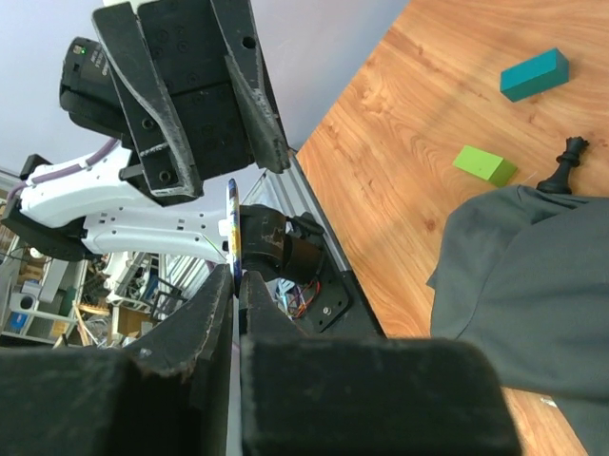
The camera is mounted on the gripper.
**Question:** What's the teal block @ (x=540, y=73)'s width?
**Answer:** 0.032 meters

